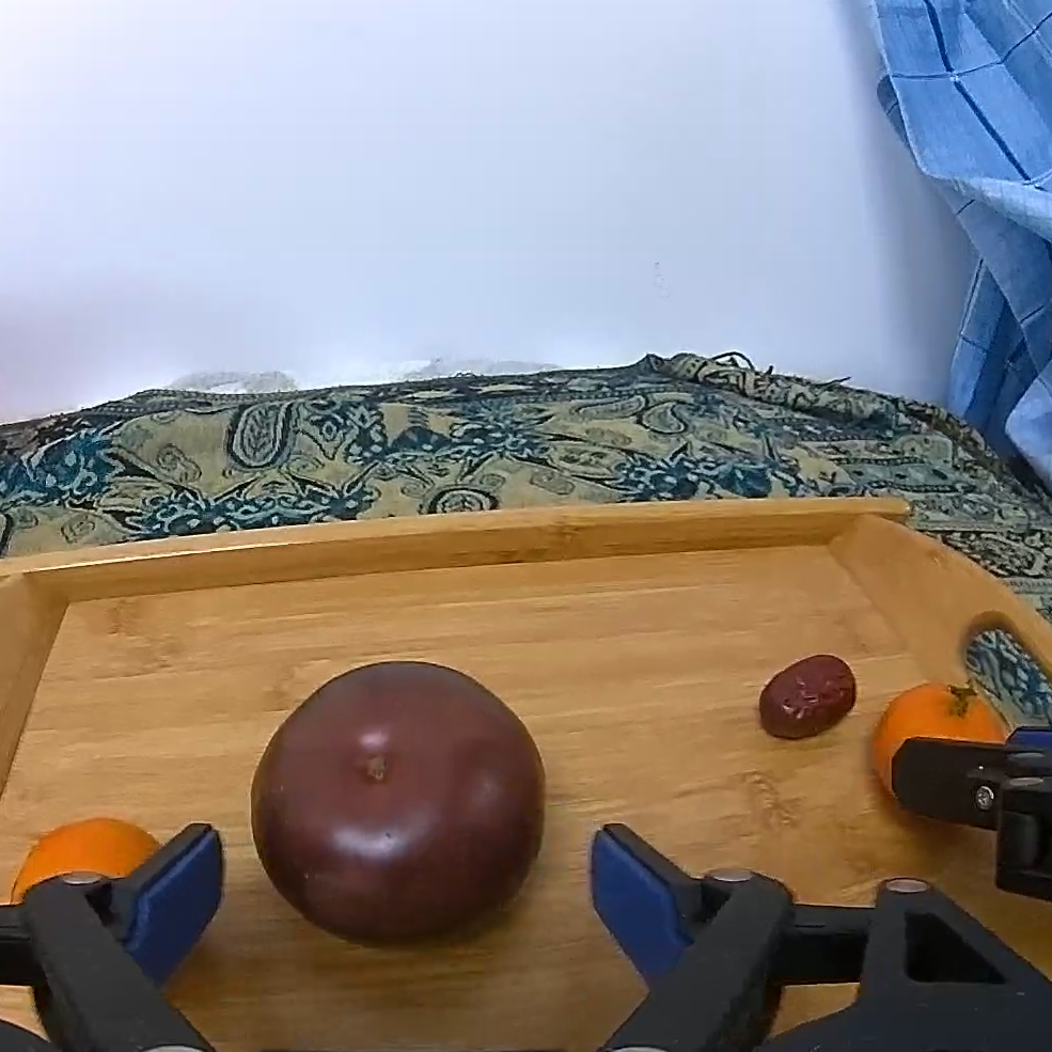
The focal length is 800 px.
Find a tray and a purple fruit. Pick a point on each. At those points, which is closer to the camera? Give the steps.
Tray: at (458, 526), depth ≈ 27.8 cm
Purple fruit: at (396, 798), depth ≈ 15.3 cm
Comparison: 15.3 < 27.8
Answer: purple fruit
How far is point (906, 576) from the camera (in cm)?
25.3
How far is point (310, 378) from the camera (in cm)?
57.2
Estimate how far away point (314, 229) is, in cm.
51.0
